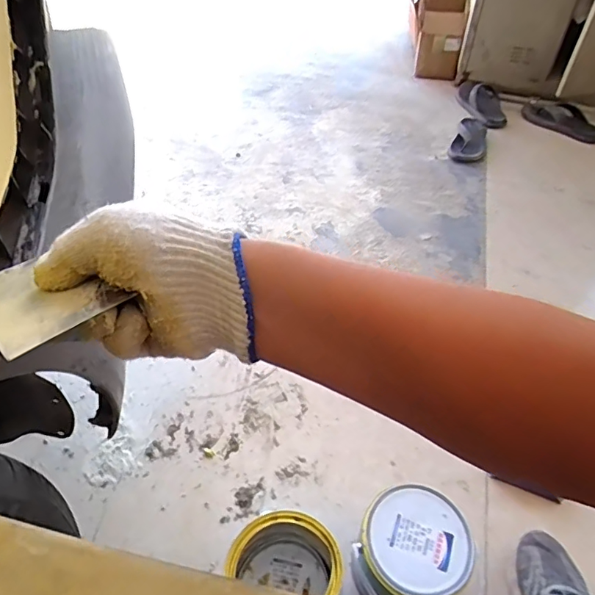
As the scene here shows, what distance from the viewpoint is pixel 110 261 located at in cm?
26.6

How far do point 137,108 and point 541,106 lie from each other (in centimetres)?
145.1

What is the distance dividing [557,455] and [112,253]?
0.836 ft

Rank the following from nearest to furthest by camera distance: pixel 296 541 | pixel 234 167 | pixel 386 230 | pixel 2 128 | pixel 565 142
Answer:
pixel 2 128
pixel 296 541
pixel 386 230
pixel 234 167
pixel 565 142

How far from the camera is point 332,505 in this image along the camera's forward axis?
0.840m

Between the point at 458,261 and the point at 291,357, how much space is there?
1082 millimetres

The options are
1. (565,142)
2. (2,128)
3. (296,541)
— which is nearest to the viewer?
(2,128)

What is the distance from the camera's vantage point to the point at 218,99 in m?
1.786

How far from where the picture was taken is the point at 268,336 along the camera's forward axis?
0.274 m

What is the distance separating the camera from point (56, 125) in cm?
44.1

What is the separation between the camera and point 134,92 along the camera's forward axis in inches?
73.09

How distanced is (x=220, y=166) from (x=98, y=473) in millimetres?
976

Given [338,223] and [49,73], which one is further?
[338,223]

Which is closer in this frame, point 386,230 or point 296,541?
point 296,541

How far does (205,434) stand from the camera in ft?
3.011

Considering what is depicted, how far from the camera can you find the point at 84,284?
0.294m

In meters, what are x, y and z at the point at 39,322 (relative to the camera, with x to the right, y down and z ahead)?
(-0.140, 0.013, 0.260)

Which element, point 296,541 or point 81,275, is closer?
point 81,275

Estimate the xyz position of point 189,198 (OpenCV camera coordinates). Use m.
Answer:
(-0.312, -0.285, 1.388)

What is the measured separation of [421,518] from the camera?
67.7cm

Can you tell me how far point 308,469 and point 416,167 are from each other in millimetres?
1029

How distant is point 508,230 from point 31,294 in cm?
125.7

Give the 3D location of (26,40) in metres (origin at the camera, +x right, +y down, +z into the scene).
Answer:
(-0.246, -0.233, 0.436)
